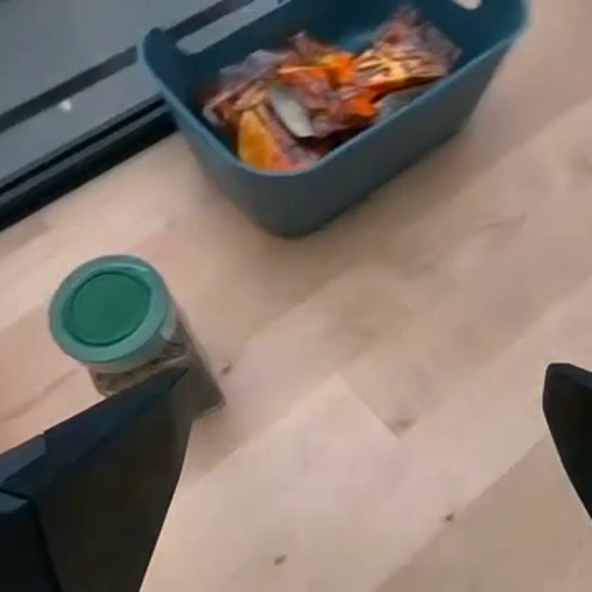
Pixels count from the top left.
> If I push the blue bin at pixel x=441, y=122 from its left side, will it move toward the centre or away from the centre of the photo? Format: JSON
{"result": "away from the centre"}
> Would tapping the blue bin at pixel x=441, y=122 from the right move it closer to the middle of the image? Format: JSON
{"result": "yes"}
